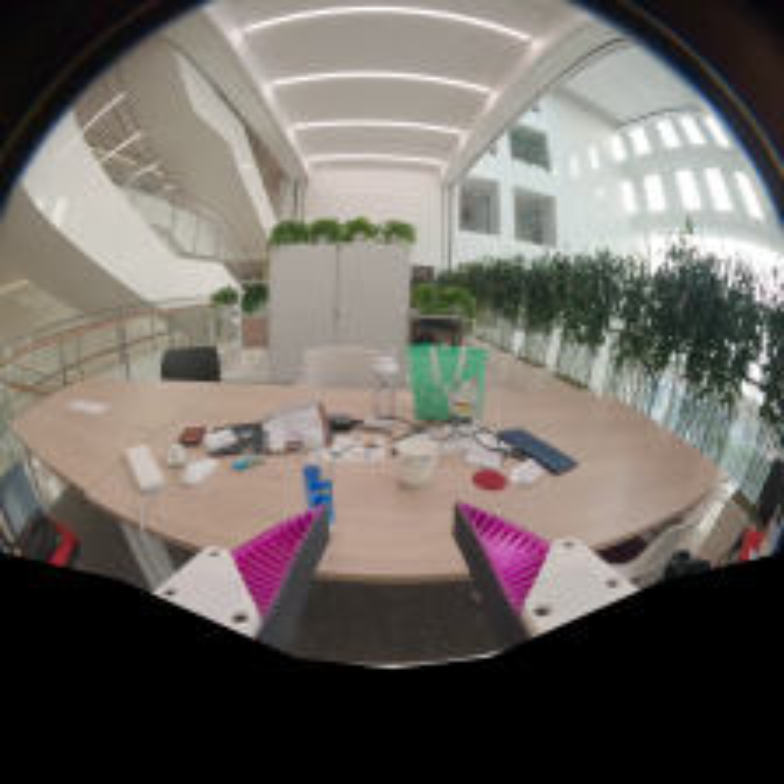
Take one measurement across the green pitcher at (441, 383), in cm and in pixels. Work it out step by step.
True size ≈ 24.4 cm
Edges: (411, 383), (481, 383)
Apparent size = 481 - 411 = 70 px
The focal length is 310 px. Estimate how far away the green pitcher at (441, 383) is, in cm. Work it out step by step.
Distance from the camera = focal length × true size / apparent size = 310 × 24.4 / 70 = 108.1 cm
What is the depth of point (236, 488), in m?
0.619
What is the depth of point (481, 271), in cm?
502.7
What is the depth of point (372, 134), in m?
5.470
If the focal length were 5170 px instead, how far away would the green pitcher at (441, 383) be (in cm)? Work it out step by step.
Distance from the camera = focal length × true size / apparent size = 5170 × 24.4 / 70 = 1802.1 cm
